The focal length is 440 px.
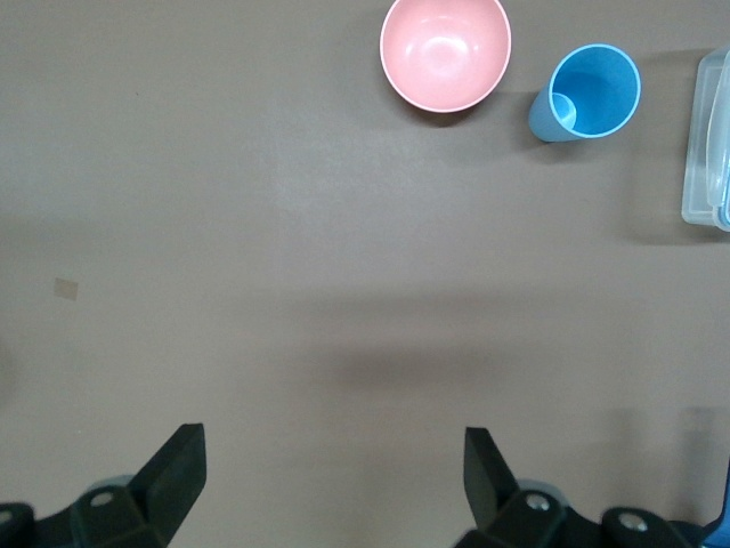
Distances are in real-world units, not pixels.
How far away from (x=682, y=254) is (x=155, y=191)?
644 millimetres

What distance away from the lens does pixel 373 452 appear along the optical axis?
574 mm

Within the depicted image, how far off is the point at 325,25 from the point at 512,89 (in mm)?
229

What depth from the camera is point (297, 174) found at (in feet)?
1.741

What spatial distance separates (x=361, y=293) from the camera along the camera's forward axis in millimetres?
546

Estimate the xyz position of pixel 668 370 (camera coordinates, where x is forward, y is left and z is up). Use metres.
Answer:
(0.544, -0.375, -0.118)

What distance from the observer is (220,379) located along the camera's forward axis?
1.866 ft

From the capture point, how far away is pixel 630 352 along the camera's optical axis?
543mm

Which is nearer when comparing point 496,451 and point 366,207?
point 496,451

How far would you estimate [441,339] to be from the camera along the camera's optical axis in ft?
1.806

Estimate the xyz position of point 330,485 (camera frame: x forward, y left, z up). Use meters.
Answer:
(0.583, 0.050, -0.279)

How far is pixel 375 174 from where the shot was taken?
20.76 inches

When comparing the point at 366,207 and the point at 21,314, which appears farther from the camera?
the point at 21,314

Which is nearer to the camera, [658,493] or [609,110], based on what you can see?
[609,110]

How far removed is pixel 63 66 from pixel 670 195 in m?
0.741

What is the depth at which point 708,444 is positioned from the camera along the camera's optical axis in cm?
55.5

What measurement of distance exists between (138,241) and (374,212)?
0.297 metres
